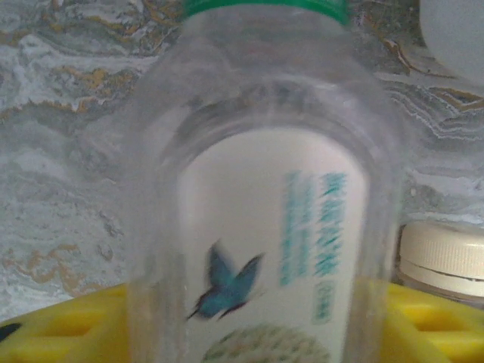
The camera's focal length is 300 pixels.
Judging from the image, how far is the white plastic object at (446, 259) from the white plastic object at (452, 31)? 6.6 cm
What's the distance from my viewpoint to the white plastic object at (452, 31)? 7.6 cm
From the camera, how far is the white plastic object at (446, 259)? 9.2 cm
